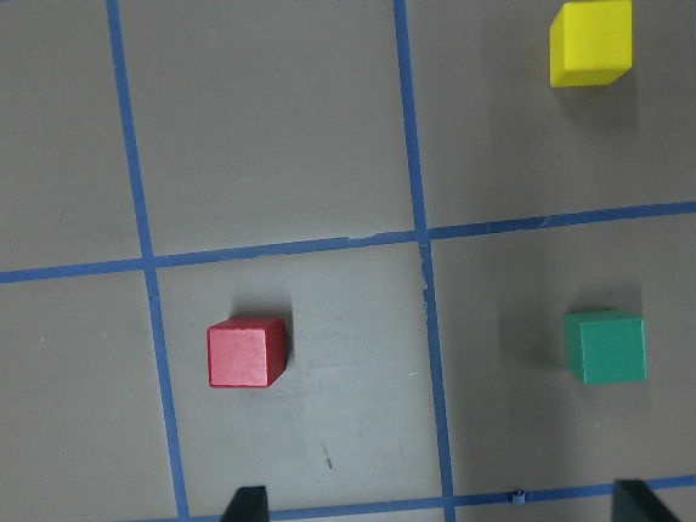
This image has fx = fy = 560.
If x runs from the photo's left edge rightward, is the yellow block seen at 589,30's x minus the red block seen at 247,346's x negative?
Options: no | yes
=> no
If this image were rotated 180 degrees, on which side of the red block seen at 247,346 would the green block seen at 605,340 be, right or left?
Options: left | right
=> left
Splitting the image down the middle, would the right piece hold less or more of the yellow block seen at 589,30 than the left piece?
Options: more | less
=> more
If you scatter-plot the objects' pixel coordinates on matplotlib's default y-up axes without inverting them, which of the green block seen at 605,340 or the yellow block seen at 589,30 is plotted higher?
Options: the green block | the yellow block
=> the green block
